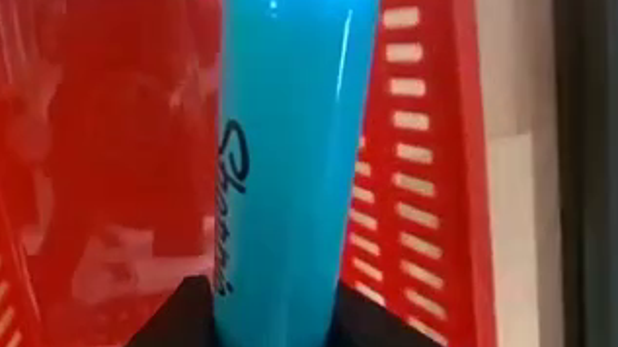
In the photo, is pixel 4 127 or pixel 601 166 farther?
pixel 601 166

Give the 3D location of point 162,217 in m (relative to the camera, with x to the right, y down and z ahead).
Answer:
(-0.039, 0.012, 0.165)

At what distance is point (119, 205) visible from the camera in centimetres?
16.1

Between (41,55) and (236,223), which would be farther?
(41,55)

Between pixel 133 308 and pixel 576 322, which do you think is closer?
pixel 133 308

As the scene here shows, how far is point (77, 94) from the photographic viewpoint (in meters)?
0.153

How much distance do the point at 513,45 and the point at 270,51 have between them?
129mm

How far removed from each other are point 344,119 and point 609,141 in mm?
131

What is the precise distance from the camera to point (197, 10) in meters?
0.159

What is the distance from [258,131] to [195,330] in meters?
0.028

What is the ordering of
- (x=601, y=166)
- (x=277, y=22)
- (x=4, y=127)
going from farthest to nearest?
(x=601, y=166) → (x=4, y=127) → (x=277, y=22)

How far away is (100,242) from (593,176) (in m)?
0.136

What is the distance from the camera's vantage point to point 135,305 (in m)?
0.166

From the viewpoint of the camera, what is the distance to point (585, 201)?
0.628ft

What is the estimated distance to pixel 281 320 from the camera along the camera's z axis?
0.084 metres

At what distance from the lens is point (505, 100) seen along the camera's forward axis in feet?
0.612

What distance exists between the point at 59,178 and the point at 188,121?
0.036m

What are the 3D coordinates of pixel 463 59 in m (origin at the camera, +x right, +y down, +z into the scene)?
(0.027, -0.020, 0.121)

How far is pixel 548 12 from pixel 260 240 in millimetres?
136

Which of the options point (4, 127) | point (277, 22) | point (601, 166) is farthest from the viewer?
point (601, 166)

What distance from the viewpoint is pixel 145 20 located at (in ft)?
0.510

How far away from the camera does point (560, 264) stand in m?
0.197

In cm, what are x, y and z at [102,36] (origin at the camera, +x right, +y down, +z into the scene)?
(-5.2, -3.4, 15.3)
